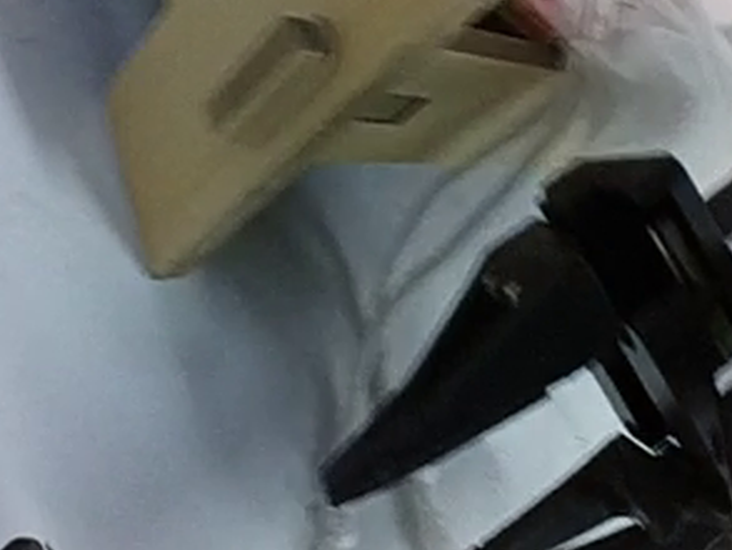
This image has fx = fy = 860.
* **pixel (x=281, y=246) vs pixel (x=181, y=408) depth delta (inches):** 2
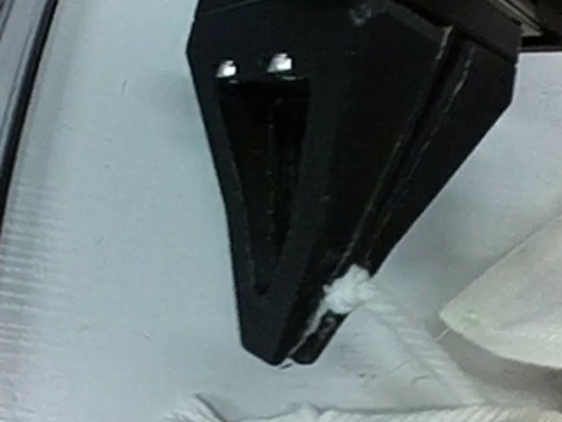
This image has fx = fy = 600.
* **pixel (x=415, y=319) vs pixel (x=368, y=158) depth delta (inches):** 4
